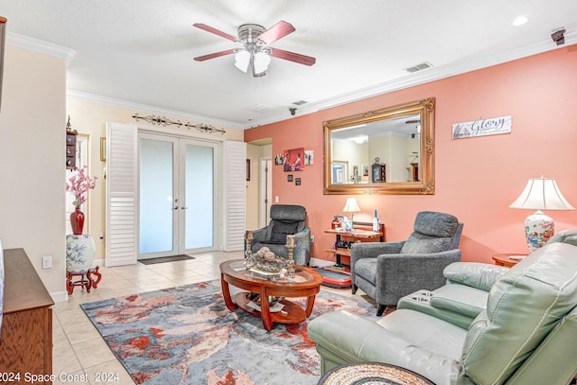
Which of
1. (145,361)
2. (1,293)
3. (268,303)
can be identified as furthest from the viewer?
(268,303)

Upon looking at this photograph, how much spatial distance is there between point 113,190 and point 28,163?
5.73 ft

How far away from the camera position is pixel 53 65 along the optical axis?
3241 mm

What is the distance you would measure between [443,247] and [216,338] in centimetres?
228

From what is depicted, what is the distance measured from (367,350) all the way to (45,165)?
3557mm

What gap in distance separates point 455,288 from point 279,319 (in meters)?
1.36

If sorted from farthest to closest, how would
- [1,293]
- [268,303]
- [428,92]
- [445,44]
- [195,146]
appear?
[195,146]
[428,92]
[445,44]
[268,303]
[1,293]

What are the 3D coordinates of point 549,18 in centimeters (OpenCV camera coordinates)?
(215, -143, 258)

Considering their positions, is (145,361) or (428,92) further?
(428,92)

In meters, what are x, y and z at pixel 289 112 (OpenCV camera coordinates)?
(0.03, -1.42, 5.53)

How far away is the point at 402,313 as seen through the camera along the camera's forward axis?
6.22ft

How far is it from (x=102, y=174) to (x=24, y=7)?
277 cm

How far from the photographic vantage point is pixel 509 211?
3124 mm

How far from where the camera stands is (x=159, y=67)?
12.1 ft

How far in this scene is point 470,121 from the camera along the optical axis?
3409mm

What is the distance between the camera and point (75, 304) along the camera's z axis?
317 cm

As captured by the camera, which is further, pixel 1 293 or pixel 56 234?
pixel 56 234

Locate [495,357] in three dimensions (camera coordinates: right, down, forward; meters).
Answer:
(0.61, 0.48, 0.91)

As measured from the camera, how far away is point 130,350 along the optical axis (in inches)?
87.4

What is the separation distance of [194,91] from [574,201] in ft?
14.9

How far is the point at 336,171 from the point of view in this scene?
4849 mm

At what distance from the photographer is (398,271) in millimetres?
2824
